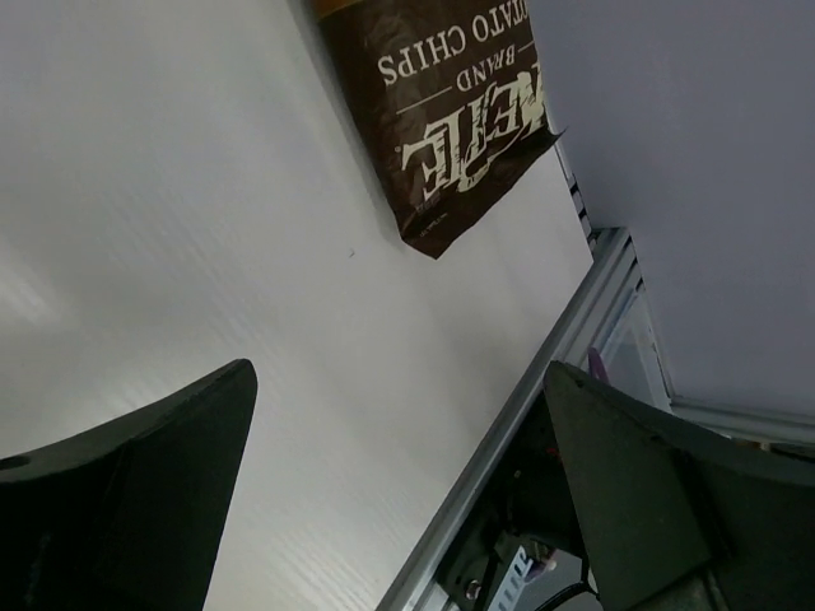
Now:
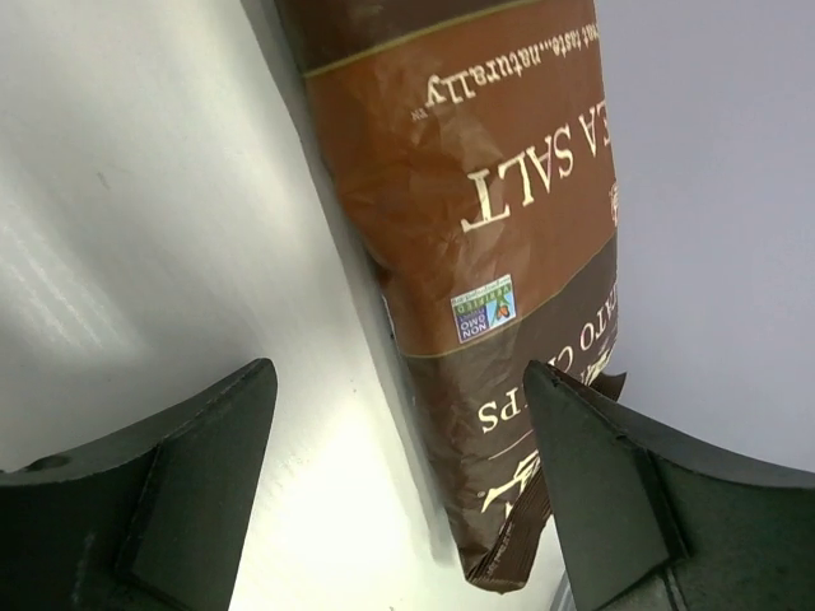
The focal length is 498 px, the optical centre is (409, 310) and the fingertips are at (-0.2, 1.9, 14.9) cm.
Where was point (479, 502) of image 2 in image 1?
[398, 157]
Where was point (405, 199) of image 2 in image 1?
out of view
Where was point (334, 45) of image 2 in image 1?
out of view
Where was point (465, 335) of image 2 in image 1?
out of view
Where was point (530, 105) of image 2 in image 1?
out of view
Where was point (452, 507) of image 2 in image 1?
[381, 169]
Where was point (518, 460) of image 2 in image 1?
[426, 122]
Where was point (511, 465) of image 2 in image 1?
[420, 125]
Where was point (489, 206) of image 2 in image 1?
out of view
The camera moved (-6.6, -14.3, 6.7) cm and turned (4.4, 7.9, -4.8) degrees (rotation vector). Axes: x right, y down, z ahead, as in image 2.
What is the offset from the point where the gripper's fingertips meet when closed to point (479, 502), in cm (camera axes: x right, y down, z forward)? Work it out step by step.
Match in image 1: (398, 157)
Lens distortion: small
Without the rotation = (398, 157) rotated by (-4.4, -7.9, 4.8) degrees = (341, 193)
Parallax in y = 193 - 502 = -309 px
Pixels from centre = 193 - 310 = -117 px
Depth = (focal length * move down - pixels from centre * move ahead) / parallax = (498 * (-14.3) - (-117) * 6.7) / (-309) = (-7121.4 - (-783.9)) / (-309) = -6337.5 / (-309) = 20.5 cm
Right of the camera = (x - centre x) * depth / focal length = (479 - 409) * 20.5 / 498 = 2.9 cm
Down from the camera = (y - centre y) * depth / focal length = (502 - 310) * 20.5 / 498 = 7.9 cm
Offset = (right, down, depth) - fingertips = (2.9, 7.9, 20.5) - (-0.2, 1.9, 14.9) = (3.1, 6.0, 5.6) cm
Between the fingers? no
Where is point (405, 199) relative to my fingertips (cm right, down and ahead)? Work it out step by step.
Match in image 1: out of view, so can't triangulate
Estimated depth ~ 15.3 cm
Right of the camera = (x - centre x) * depth / focal length = (405 - 409) * 15.3 / 498 = -0.1 cm
Down from the camera = (y - centre y) * depth / focal length = (199 - 310) * 15.3 / 498 = -3.4 cm
Offset = (right, down, depth) - fingertips = (-0.1, -3.4, 15.3) - (-0.2, 1.9, 14.9) = (0.1, -5.3, 0.4) cm
Between the fingers? no
